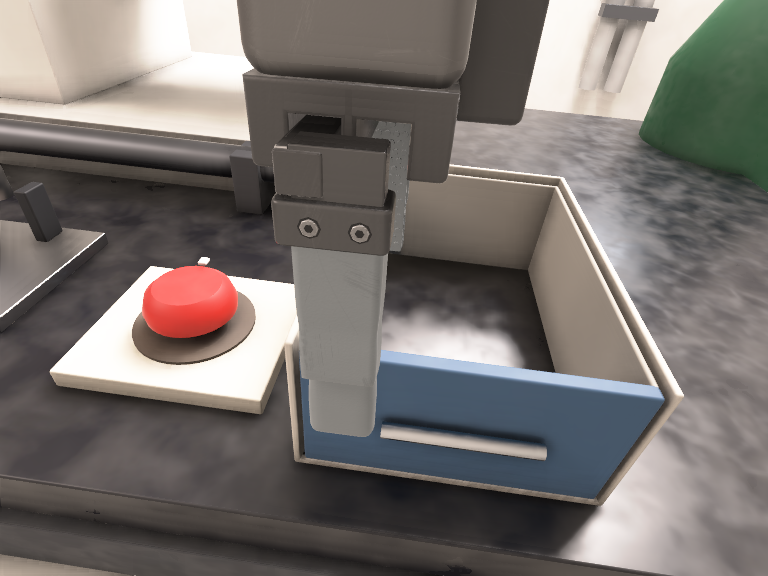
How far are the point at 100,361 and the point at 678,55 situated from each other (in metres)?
1.168

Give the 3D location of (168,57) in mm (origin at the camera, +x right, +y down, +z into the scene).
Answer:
(-447, -478, 907)

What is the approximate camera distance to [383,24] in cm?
8.4

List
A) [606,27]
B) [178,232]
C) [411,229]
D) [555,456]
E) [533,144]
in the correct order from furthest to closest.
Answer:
[606,27]
[533,144]
[178,232]
[411,229]
[555,456]

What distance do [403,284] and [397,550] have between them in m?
0.273

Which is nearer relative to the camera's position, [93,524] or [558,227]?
[93,524]

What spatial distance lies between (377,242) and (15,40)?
0.808 m

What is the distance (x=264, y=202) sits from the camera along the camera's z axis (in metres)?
0.603

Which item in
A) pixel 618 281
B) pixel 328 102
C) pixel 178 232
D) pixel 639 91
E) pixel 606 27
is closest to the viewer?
pixel 328 102

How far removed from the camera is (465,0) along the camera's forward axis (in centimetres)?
8.1

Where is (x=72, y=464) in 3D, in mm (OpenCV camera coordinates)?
(-215, 122, 303)

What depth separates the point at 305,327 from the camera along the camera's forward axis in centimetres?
11.3

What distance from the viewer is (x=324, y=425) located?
0.458 feet

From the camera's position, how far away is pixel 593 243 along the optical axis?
0.365 meters

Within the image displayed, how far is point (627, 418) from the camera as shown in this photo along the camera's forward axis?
9.81 inches

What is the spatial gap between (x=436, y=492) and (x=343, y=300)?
24.9cm

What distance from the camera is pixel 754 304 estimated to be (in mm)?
518

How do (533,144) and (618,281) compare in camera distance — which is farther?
(533,144)

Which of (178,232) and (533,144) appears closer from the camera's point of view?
(178,232)

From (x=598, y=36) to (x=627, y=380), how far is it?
9.304ft

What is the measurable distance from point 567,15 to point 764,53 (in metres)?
2.079

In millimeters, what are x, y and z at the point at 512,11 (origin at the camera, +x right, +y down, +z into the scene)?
(33, -72, 113)

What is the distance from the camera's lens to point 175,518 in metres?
0.301
